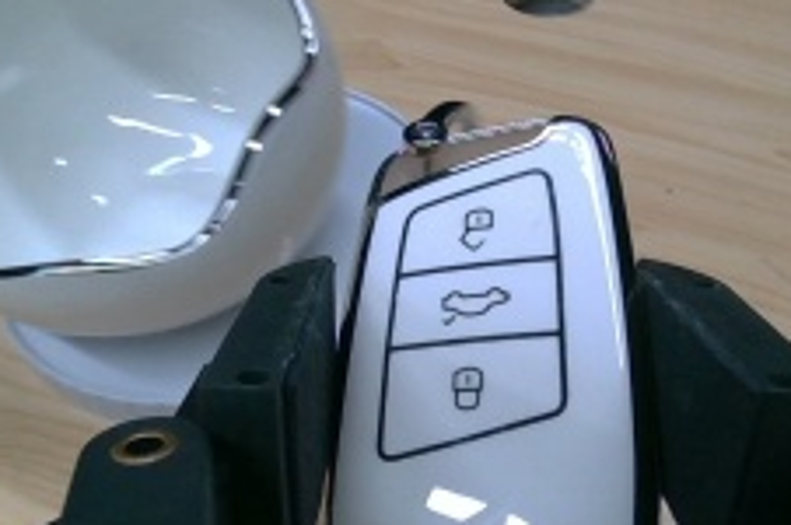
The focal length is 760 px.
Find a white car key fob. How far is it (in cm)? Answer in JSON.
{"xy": [491, 491], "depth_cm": 9.0}
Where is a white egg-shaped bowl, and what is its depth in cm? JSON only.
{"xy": [99, 113], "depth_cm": 27.0}
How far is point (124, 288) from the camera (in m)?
0.199
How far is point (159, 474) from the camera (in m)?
0.066
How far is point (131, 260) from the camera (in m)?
0.194
